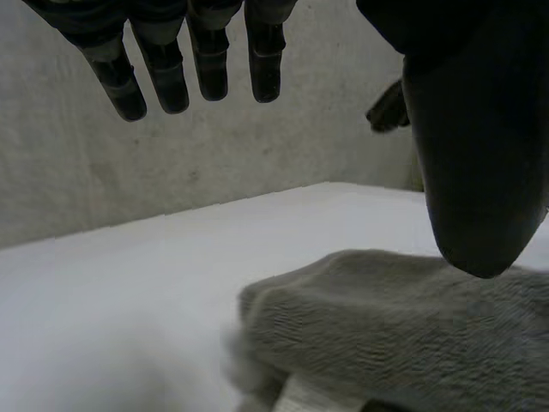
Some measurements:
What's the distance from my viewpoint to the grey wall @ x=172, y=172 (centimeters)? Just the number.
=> 70.8
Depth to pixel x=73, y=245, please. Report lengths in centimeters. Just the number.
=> 53.9
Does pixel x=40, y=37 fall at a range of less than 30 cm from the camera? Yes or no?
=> No.
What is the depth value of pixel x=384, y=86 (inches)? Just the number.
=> 43.9
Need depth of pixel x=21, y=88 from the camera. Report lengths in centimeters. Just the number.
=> 52.9
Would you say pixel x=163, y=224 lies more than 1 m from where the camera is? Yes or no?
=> No.
